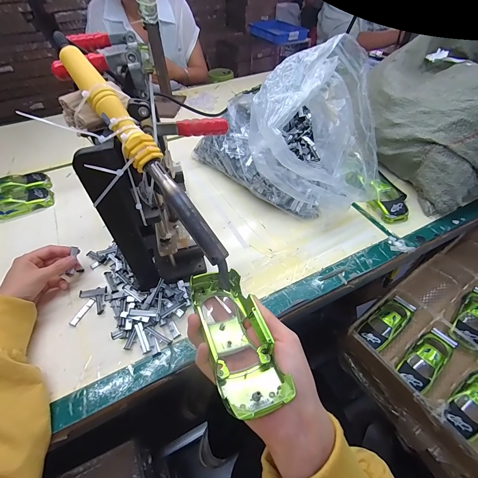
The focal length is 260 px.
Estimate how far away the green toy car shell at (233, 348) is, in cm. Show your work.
Edges: (201, 274), (268, 414)
Physical size ≈ 14.0 cm
Size in the image = √((268 − 201)² + (414 − 274)²) = 155 px
Depth = focal length × physical size ÷ size in the image = 260 × 14.0 ÷ 155 = 23.5 cm
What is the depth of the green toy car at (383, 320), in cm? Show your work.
Edges: (405, 301), (367, 342)
Physical size ≈ 10.9 cm
Size in the image = √((405 − 367)² + (342 − 301)²) = 56 px
Depth = focal length × physical size ÷ size in the image = 260 × 10.9 ÷ 56 = 50.6 cm
